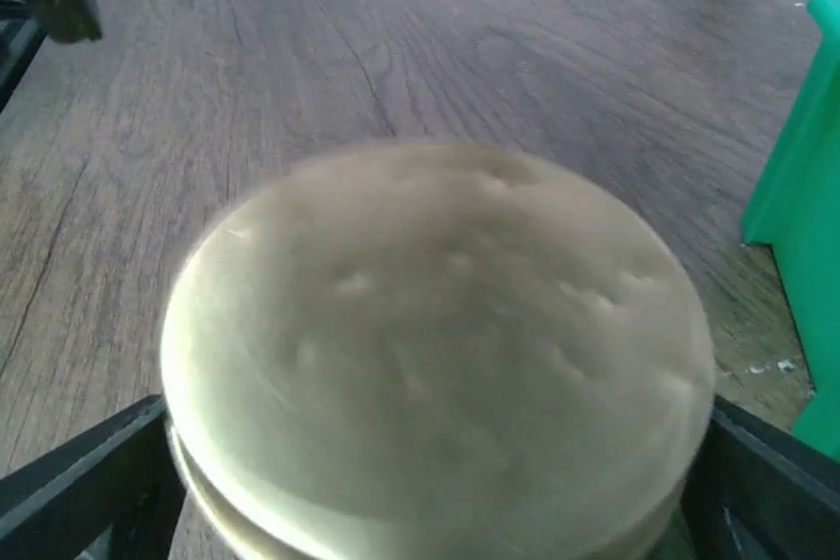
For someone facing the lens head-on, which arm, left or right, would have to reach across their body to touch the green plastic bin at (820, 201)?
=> right
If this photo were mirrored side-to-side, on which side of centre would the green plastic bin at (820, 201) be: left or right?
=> left
